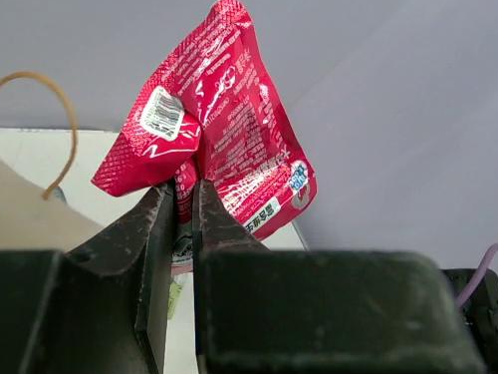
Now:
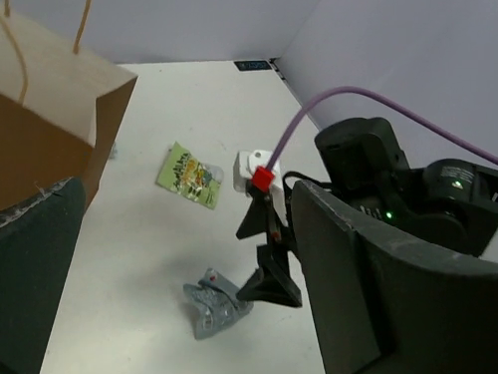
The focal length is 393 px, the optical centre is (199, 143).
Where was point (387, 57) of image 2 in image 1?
[371, 165]
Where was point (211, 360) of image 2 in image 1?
out of view
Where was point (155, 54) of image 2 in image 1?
hidden
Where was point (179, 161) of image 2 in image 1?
hidden
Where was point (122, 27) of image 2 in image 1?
[100, 98]
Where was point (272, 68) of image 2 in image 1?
hidden
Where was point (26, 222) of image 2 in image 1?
on the gripper
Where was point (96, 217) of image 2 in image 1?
hidden
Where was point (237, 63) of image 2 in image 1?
hidden
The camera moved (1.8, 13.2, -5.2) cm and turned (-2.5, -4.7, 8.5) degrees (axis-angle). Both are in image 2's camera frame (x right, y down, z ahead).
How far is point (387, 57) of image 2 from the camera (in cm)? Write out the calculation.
In image 1: (371, 165)
Lens distortion: small
With the camera's turn undone = (371, 165) rotated by (2.5, 4.7, -8.5) degrees = (411, 119)
Parallax in y = 119 − 57 = 62 px
Pixels from centre = 119 − 143 = -24 px
Depth = (focal length × move down − pixels from centre × move ahead) ÷ parallax = (393 × 13.2 − (-24) × (-5.2)) ÷ 62 = (5187.6 − 124.8) ÷ 62 = 5062.8 ÷ 62 = 81.7 cm
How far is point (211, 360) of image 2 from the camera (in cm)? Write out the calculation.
In image 1: out of view, so can't triangulate
Depth ≈ 50.5 cm
